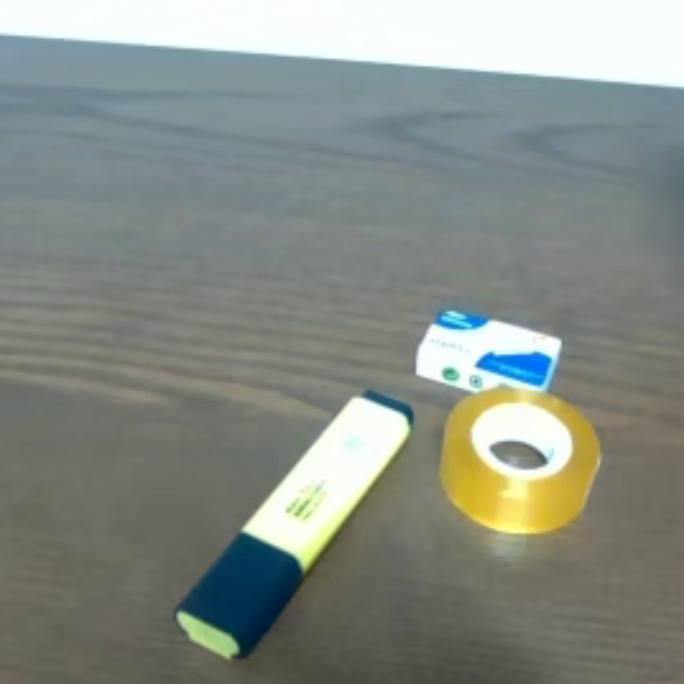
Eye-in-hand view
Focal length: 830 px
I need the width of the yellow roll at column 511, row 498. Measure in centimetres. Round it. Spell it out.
Five centimetres.

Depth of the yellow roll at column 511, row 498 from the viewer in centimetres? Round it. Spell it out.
Twenty-eight centimetres.

